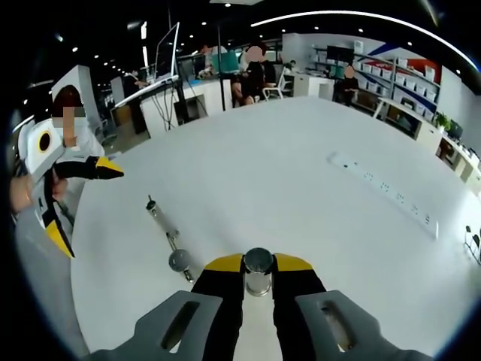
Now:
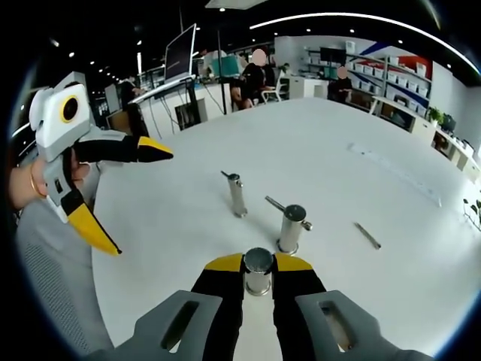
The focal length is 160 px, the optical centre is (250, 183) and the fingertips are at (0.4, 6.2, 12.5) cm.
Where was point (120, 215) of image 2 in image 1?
[102, 219]
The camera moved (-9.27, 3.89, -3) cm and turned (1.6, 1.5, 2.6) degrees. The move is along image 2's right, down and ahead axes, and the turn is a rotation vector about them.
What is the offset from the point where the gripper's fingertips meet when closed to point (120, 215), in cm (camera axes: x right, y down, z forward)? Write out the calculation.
Match in image 1: (102, 219)
Lens distortion: too large to triangulate
Estimated depth ≈ 21.5 cm
Right of the camera ≈ -23.5 cm
Down from the camera ≈ 5.8 cm
Offset = (right, down, depth) - fingertips = (-23.5, 5.8, 21.5) - (0.4, 6.2, 12.5) = (-23.9, -0.4, 9.0) cm
Would the fingertips close on that exact spot? no
